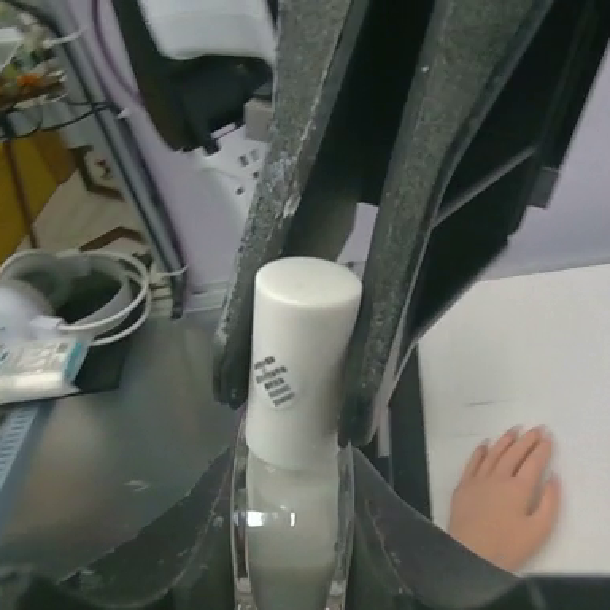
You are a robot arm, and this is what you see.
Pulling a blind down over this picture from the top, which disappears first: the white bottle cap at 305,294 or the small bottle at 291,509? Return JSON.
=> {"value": "the white bottle cap"}
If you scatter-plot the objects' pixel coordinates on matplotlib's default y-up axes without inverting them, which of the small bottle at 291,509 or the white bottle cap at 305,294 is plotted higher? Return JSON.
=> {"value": "the small bottle"}
